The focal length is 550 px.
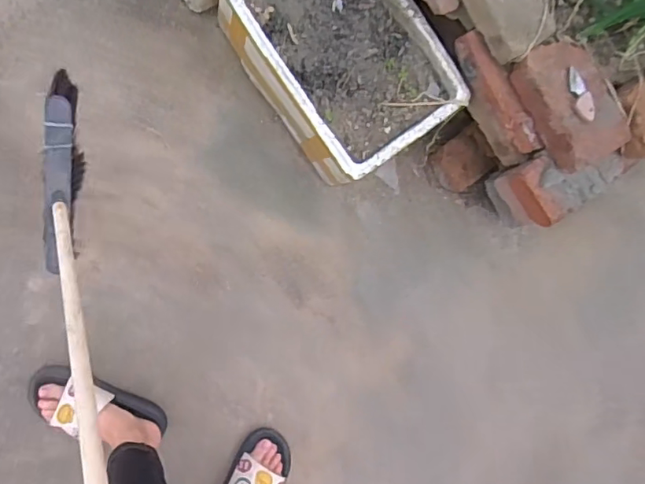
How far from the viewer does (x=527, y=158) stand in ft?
3.331

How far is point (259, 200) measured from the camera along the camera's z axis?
107.2 centimetres

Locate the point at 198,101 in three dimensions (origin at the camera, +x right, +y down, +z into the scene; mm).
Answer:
(-239, -267, 1022)

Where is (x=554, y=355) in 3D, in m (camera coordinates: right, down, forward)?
(0.485, 0.240, 1.238)

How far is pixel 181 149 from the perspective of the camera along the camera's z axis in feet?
3.359

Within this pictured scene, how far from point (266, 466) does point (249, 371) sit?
0.586ft

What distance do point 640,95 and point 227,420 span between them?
912 mm

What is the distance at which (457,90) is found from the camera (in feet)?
3.181

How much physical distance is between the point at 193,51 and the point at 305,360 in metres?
0.643

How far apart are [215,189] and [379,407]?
1.835 feet

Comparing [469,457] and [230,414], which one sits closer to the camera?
[230,414]

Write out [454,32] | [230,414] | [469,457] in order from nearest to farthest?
1. [454,32]
2. [230,414]
3. [469,457]

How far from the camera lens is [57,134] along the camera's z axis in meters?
0.750

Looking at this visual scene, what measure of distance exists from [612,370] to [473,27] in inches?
31.61

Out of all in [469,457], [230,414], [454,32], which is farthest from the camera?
[469,457]

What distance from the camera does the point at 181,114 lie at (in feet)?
3.325

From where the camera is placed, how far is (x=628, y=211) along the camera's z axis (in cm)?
123.8

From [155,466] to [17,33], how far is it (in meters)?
0.799

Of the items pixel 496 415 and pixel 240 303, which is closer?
pixel 240 303

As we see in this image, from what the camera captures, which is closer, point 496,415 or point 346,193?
point 346,193

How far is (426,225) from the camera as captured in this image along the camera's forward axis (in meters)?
1.168

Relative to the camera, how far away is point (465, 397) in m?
1.202

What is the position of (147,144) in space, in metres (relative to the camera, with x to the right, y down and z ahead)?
(-0.331, -0.183, 0.998)
